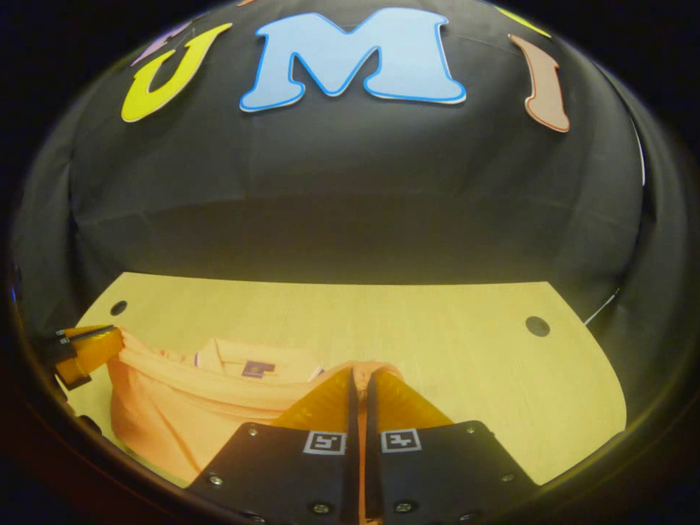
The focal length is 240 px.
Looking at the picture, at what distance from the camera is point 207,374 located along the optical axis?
0.728 feet

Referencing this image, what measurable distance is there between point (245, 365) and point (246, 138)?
38.7 centimetres

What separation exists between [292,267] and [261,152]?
0.238 m

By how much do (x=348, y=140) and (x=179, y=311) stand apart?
17.60 inches

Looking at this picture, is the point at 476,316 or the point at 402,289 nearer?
the point at 476,316

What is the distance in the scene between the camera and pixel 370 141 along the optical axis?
0.306 meters

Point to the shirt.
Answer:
[184,407]

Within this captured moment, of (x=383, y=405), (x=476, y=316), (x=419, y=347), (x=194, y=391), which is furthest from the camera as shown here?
(x=476, y=316)

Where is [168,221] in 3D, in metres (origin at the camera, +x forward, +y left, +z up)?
(0.368, 0.379, 0.100)

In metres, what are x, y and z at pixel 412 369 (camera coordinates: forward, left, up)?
(0.269, -0.081, -0.159)

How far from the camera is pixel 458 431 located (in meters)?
0.056

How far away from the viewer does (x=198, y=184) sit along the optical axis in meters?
0.337

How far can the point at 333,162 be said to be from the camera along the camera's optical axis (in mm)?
324

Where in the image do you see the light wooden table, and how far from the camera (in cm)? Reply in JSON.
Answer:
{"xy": [475, 364], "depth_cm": 26.4}

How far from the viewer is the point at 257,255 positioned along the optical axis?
40.9 cm

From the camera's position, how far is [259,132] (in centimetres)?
29.8

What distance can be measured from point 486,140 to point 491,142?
0.011 m

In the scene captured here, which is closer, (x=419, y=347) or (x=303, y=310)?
(x=419, y=347)

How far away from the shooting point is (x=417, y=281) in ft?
1.434
